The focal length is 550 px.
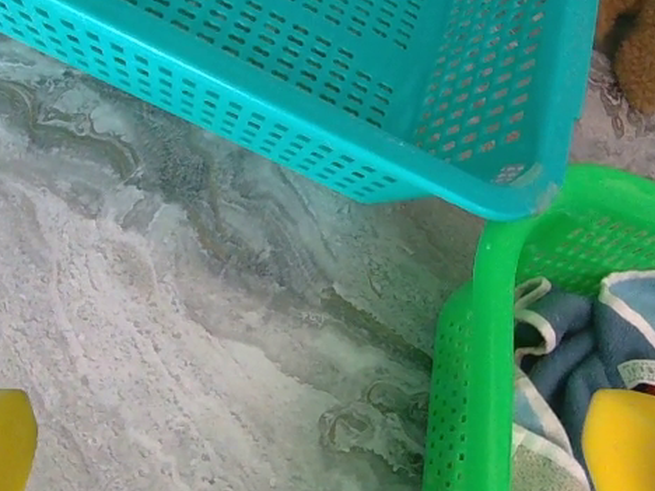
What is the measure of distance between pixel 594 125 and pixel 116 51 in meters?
0.32

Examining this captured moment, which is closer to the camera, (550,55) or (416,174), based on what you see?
(416,174)

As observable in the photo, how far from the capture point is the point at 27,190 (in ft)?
0.81

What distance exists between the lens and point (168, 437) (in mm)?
241

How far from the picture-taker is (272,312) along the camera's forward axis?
0.27m

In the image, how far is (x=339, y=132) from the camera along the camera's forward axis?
0.613 ft

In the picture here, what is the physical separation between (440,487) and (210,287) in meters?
0.14

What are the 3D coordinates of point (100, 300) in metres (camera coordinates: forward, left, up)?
(0.245, 0.103, -0.025)

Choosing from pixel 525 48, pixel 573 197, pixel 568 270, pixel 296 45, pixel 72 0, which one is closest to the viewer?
pixel 72 0

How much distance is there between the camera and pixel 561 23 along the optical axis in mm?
247

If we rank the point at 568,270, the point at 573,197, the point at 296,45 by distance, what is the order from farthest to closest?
the point at 296,45
the point at 568,270
the point at 573,197

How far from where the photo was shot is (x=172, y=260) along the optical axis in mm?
261

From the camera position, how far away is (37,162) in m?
0.25

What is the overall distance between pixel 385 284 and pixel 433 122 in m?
0.09

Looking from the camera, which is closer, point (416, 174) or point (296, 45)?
point (416, 174)

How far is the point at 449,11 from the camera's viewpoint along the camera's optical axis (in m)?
0.35

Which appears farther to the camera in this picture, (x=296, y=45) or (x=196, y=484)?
(x=296, y=45)

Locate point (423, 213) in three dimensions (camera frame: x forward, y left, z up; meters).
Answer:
(0.318, -0.055, 0.019)

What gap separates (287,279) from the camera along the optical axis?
0.28m

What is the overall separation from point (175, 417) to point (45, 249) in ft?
0.31

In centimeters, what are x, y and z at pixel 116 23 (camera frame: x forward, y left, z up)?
(16.9, 6.8, 7.1)

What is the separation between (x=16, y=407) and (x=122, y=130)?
206 mm

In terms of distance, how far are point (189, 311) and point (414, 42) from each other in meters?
0.22
